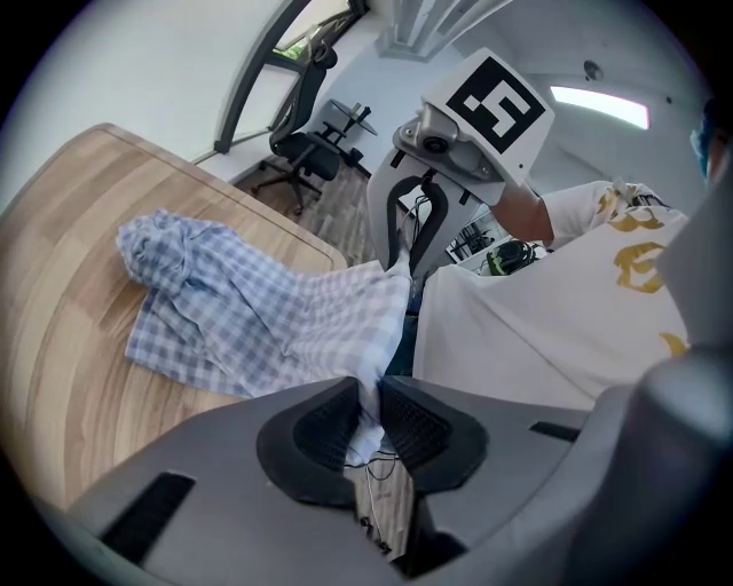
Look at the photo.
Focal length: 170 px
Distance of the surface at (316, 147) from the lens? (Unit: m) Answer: Roughly 0.907 metres.
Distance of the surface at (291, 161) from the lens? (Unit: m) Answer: Roughly 1.049 metres.
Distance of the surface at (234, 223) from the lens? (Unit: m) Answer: Roughly 0.246 metres.
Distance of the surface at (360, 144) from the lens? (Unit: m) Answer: Roughly 2.262 metres.
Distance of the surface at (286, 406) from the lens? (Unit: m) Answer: Roughly 0.060 metres.
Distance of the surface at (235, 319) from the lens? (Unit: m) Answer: Roughly 0.192 metres.
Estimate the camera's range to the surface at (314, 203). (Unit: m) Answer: About 1.543 metres from the camera.
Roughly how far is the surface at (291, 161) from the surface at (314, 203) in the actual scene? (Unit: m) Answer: About 0.506 metres apart.
